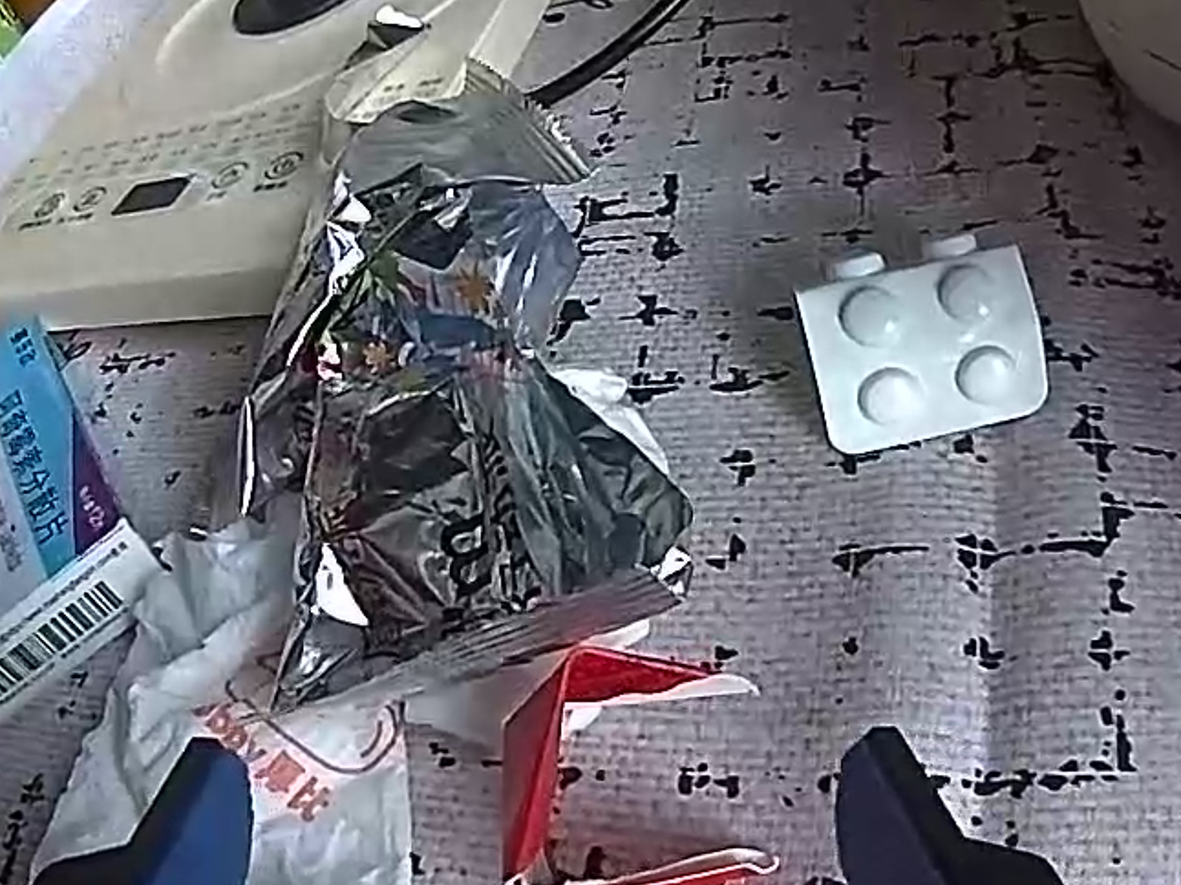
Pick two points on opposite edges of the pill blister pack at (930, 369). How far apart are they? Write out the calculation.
True size: about 3.1 cm
Edges: (906, 265), (947, 438)
Size in the image = sqrt((947 - 906)^2 + (438 - 265)^2) = 178 px
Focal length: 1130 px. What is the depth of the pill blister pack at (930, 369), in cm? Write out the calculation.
Depth = focal length * true size / size in the image = 1130 * 3.1 / 178 = 19.7 cm
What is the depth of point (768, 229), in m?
0.24
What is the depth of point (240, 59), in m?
0.33
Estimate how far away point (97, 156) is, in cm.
32.1
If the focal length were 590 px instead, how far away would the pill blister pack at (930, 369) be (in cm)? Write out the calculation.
Depth = focal length * true size / size in the image = 590 * 3.1 / 178 = 10.3 cm
